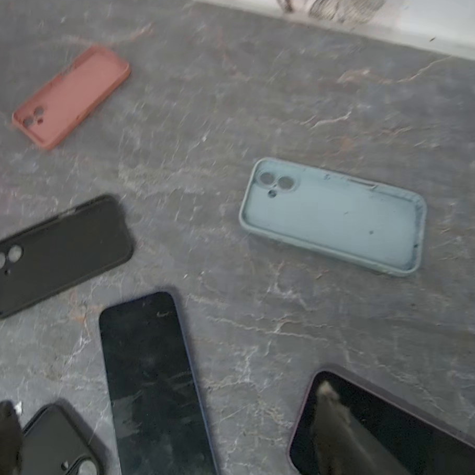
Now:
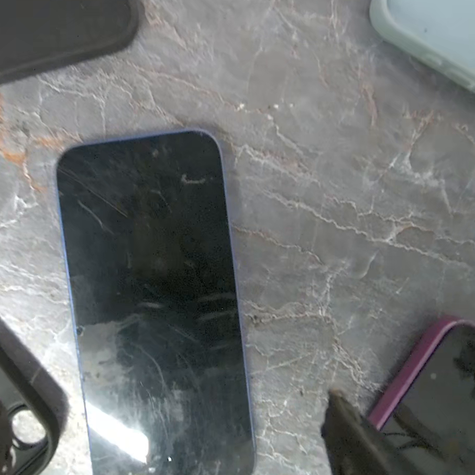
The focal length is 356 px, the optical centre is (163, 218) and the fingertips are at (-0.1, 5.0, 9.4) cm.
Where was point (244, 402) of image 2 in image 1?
[206, 441]
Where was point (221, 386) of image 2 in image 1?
[191, 429]
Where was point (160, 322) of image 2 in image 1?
[153, 393]
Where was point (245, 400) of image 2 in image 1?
[208, 440]
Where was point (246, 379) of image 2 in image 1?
[208, 427]
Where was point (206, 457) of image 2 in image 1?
out of view
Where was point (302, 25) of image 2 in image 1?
[209, 234]
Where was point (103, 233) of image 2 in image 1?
[121, 348]
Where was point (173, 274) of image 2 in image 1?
[157, 364]
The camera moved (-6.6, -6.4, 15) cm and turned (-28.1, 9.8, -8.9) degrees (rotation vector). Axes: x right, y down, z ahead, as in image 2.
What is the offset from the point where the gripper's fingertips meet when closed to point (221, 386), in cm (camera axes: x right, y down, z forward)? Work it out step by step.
Match in image 1: (191, 429)
Lens distortion: small
With the camera's turn undone = (191, 429) rotated by (28.1, -9.8, 8.9) degrees = (113, 232)
Shift in y = 232 - 386 = -154 px
Pixels from centre = 232 - 218 = 14 px
Depth = (focal length · move down - pixels from centre · move ahead) / shift = (356 · (-6.4) - 14 · 15) / (-154) = (-2278.4 - 210) / (-154) = -2488.4 / (-154) = 16.2 cm
Right of the camera ≈ 2.6 cm
Down from the camera ≈ 7.1 cm
From the fingertips = (right, down, depth) - fingertips = (2.6, 7.1, 16.2) - (-0.1, 5.0, 9.4) = (2.7, 2.1, 6.8) cm
Between the fingers? no
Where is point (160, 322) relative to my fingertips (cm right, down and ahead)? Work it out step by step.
Match in image 1: (153, 393)
Lens distortion: small, but non-square pixels can throw off triangulation
Depth by eye ≈ 15.4 cm
Right of the camera ≈ -0.1 cm
Down from the camera ≈ 4.2 cm
From the fingertips = (right, down, depth) - fingertips = (-0.1, 4.2, 15.4) - (-0.1, 5.0, 9.4) = (0.0, -0.8, 6.0) cm
Between the fingers? no
